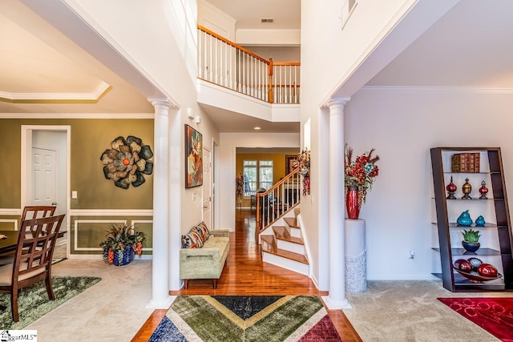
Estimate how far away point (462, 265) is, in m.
3.381
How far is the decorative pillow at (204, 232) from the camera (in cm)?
402.0
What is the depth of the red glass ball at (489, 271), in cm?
323.6
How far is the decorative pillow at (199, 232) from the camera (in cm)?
377.3
